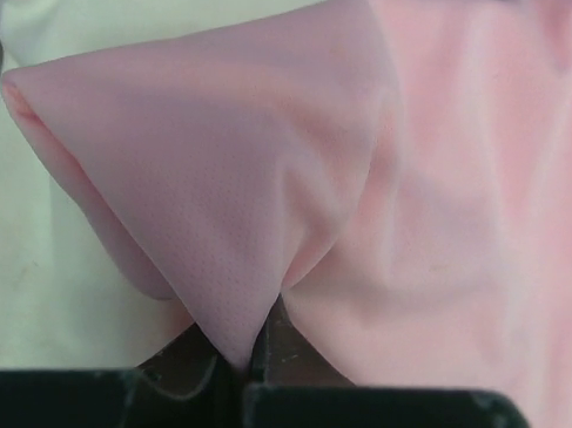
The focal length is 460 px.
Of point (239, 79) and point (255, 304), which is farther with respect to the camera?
point (239, 79)

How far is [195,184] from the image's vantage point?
12.8 cm

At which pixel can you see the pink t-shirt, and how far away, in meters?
(463, 178), 0.193 meters

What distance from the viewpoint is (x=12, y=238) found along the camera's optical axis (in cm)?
17.6

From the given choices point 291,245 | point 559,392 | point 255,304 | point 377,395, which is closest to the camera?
point 377,395

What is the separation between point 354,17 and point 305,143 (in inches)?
2.40

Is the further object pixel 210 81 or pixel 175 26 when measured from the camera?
pixel 175 26

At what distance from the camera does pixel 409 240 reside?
182mm

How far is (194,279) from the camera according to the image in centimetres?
11.6

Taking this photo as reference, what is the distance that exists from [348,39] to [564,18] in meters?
0.106

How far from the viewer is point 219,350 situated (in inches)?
3.50

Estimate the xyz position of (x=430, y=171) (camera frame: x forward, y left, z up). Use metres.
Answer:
(0.189, -0.058, 0.017)

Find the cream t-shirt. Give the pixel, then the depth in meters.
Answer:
(29, 272), 0.178 meters

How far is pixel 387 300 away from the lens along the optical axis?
0.177 meters

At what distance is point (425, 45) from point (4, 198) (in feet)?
0.591

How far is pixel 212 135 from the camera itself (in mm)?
140

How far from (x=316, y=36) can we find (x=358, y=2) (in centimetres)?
2.6

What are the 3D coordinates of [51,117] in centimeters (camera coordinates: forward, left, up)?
(13.4, 6.9, 2.8)

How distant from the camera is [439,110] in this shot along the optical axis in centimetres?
19.3
